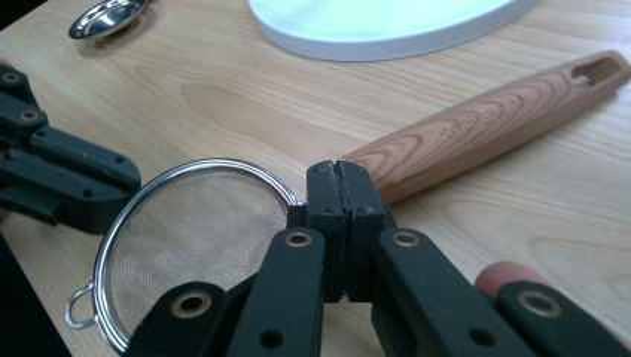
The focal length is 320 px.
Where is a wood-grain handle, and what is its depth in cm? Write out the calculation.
Pixel: (445, 145)
Endpoints: (480, 95), (505, 151)
Apparent size = sqrt((505 - 480)^2 + (151 - 95)^2) = 61 px
Actual size ≈ 2.2 cm
Distance = focal length * actual size / apparent size = 320 * 2.2 / 61 = 11.5 cm
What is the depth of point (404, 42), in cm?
16.5
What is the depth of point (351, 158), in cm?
10.1
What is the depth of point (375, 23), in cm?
17.7
